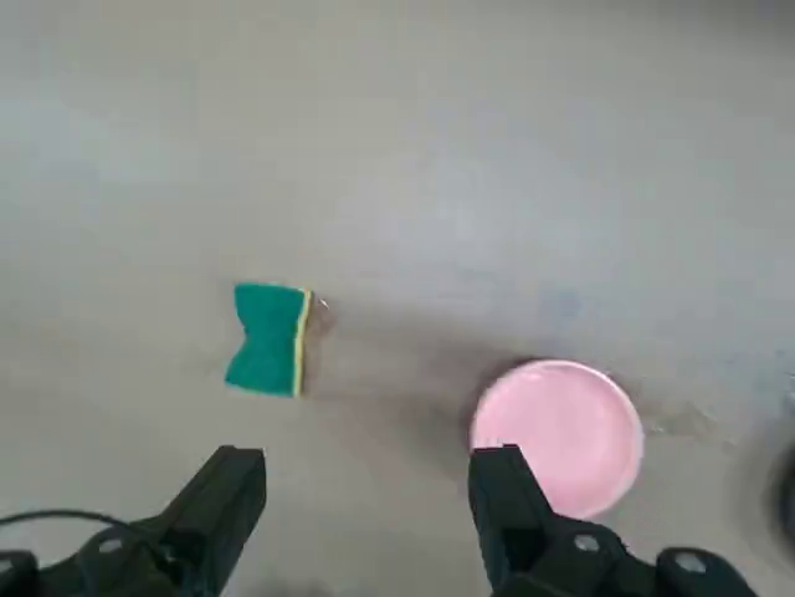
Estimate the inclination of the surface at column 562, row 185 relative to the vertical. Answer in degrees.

90 degrees.

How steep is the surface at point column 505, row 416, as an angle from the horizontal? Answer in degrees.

17 degrees.

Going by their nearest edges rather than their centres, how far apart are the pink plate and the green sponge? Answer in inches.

6.5 in.

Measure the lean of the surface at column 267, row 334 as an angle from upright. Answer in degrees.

75 degrees.

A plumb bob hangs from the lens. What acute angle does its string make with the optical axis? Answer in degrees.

8 degrees.

